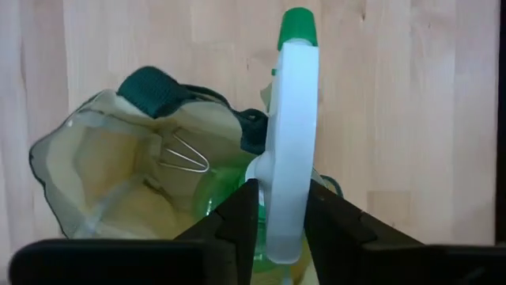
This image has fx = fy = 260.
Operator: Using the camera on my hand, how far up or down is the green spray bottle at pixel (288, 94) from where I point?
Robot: Up: 0.041 meters
